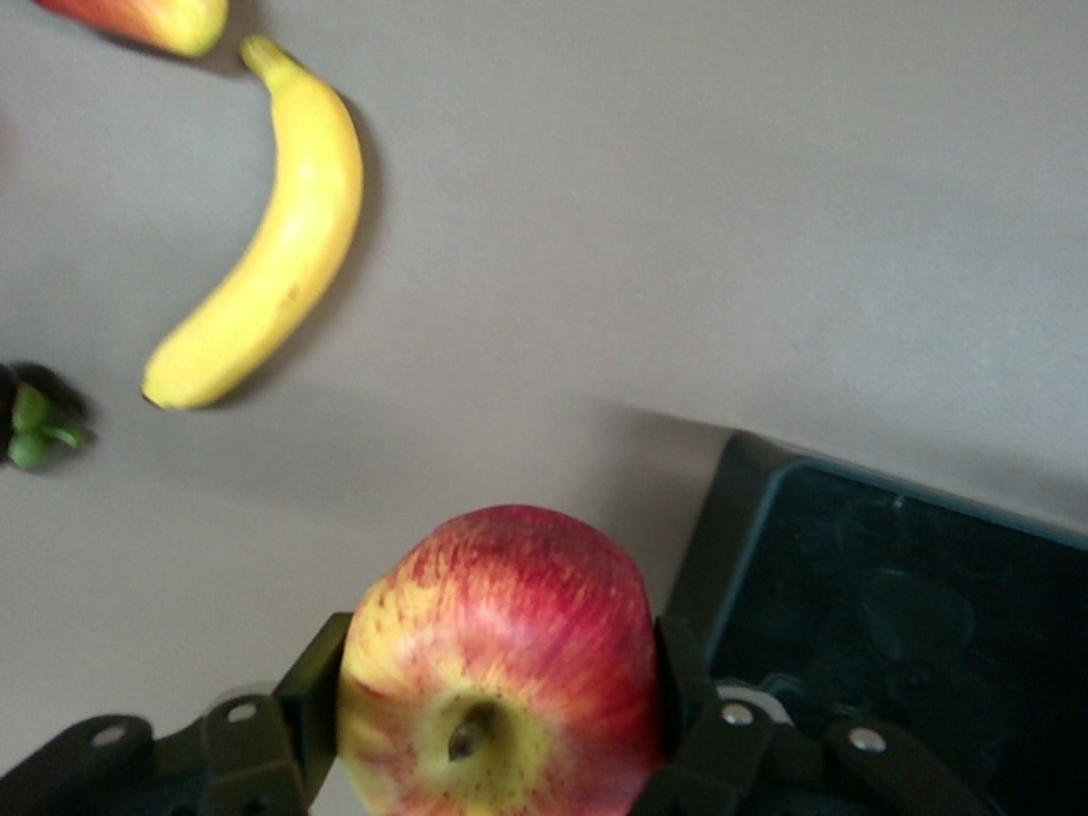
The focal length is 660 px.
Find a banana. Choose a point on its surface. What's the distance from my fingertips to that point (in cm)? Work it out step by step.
Where the fingertips would meet: at (508, 664), depth: about 16.4 cm
Banana: at (262, 274), depth: about 31.3 cm
Forward = object depth - fingertip depth = 31.3 - 16.4 = 14.9 cm
Right of the fingertips: about -12.6 cm
Down from the fingertips: about -12.9 cm
Total distance = sqrt(forward^2 + right^2 + down^2) = sqrt(14.9^2 + (-12.6)^2 + (-12.9)^2) = 23.4 cm
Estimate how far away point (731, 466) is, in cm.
32.9
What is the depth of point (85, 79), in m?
0.334
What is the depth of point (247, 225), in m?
0.345
